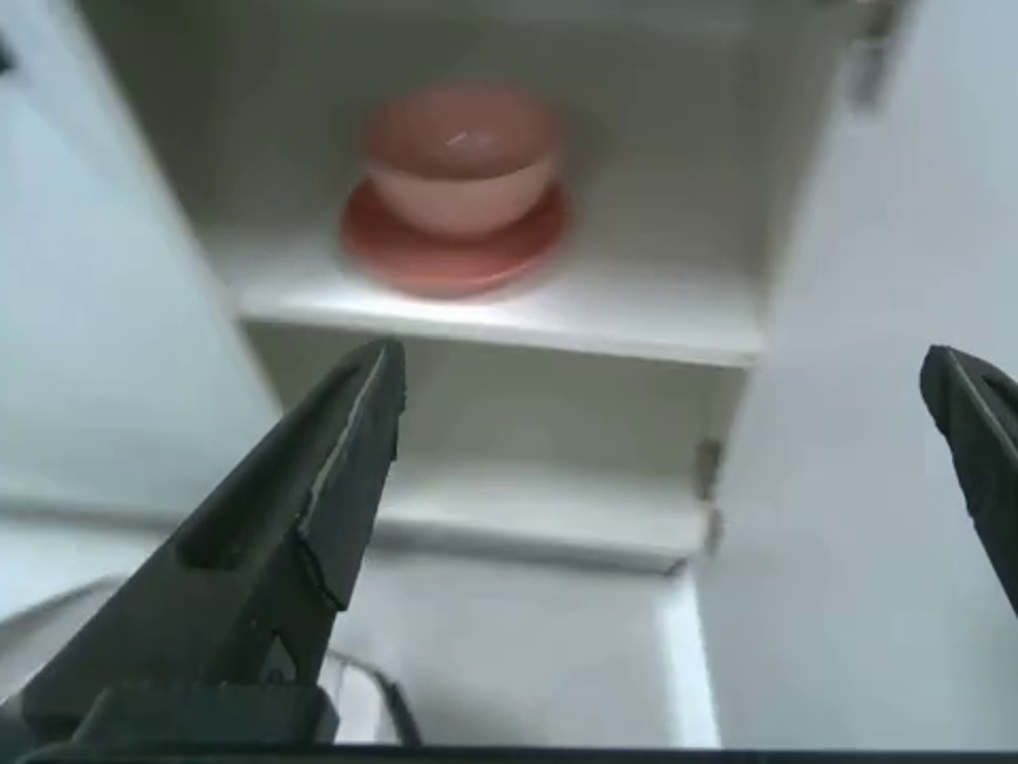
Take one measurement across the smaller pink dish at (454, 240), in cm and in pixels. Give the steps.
True span: about 15.5 cm
Edge pixels: (342, 238), (556, 243)
Apparent span = sqrt((556 - 342)^2 + (243 - 238)^2) = 214 px
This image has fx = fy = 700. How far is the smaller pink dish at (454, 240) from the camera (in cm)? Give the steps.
Depth = focal length * true span / apparent span = 700 * 15.5 / 214 = 50.7 cm
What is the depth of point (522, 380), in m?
0.803
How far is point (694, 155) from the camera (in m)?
0.630
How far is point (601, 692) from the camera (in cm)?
72.9
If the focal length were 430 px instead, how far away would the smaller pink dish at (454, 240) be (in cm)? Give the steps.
Depth = focal length * true span / apparent span = 430 * 15.5 / 214 = 31.1 cm
